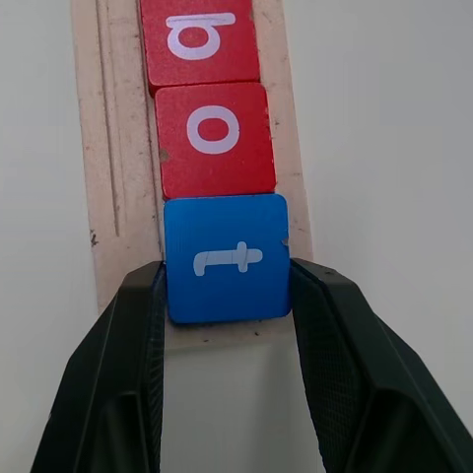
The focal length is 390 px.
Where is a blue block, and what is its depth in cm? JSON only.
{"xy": [228, 263], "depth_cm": 9.5}
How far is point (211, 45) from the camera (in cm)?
11.2
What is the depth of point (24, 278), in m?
0.126
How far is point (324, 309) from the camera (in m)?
0.074
